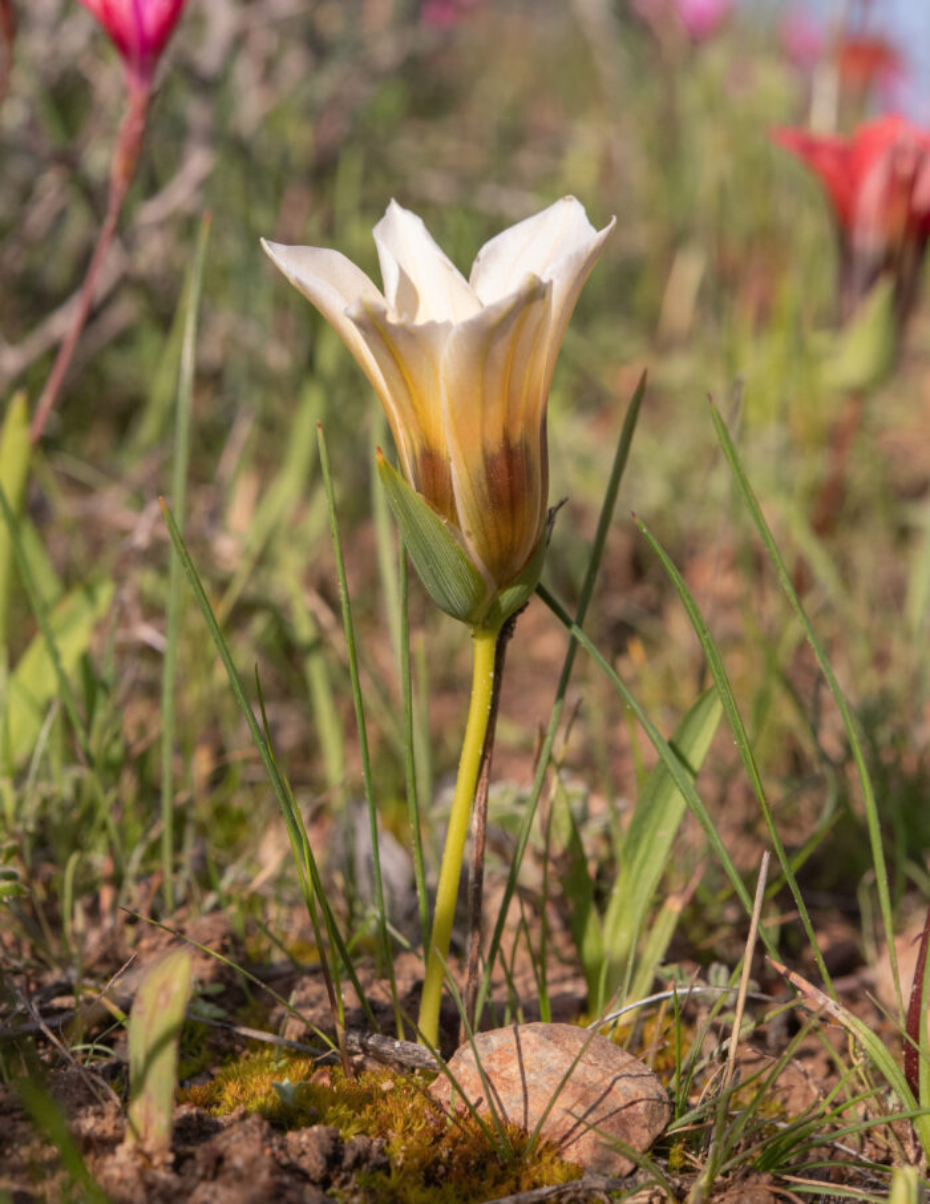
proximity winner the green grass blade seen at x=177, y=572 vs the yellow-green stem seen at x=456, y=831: yellow-green stem
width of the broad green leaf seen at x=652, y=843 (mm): 5
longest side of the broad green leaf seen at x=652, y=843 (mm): 35
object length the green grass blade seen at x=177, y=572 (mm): 78
